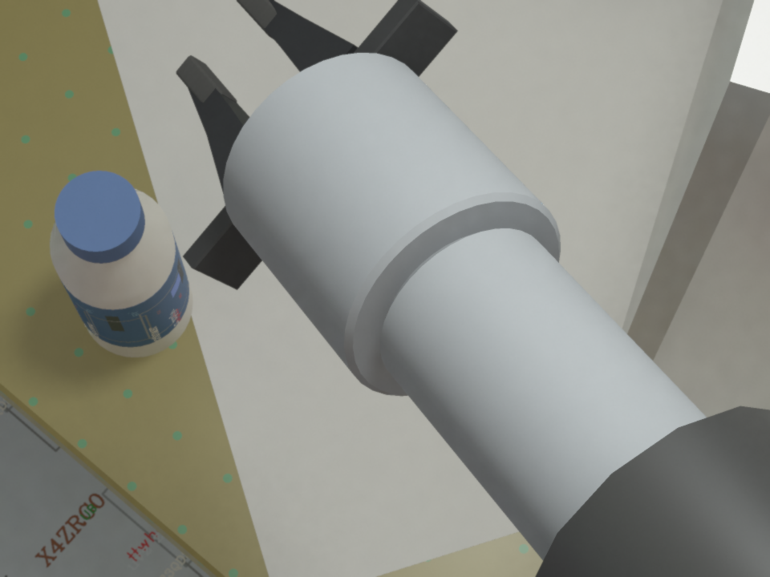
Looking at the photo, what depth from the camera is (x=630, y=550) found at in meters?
0.354

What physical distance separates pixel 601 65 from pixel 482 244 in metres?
0.401

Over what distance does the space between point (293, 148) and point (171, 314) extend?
307mm

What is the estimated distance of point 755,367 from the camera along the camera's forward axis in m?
0.751

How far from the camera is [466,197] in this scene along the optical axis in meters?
0.419

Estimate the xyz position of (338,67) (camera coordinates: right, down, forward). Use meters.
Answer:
(-0.011, -0.052, 0.452)

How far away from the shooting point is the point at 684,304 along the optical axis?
75.9cm

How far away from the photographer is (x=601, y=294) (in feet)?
2.537

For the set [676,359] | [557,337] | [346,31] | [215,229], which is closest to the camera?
[557,337]

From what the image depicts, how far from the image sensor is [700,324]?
757 mm

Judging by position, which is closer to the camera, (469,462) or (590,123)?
(469,462)

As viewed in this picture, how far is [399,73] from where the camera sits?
458 mm

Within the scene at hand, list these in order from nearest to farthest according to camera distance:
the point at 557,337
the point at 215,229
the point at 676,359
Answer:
the point at 557,337 → the point at 215,229 → the point at 676,359

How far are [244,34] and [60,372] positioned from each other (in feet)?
0.535

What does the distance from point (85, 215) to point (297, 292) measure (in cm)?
24.2

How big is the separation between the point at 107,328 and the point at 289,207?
0.306 m

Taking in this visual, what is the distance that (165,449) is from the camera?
2.477 feet

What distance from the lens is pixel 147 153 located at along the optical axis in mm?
793

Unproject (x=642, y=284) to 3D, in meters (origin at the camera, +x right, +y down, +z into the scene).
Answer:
(0.090, -0.002, 0.671)

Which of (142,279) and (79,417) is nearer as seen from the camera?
(142,279)

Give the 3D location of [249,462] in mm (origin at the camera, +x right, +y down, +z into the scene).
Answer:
(-53, 68, 753)

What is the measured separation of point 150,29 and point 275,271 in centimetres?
38.0
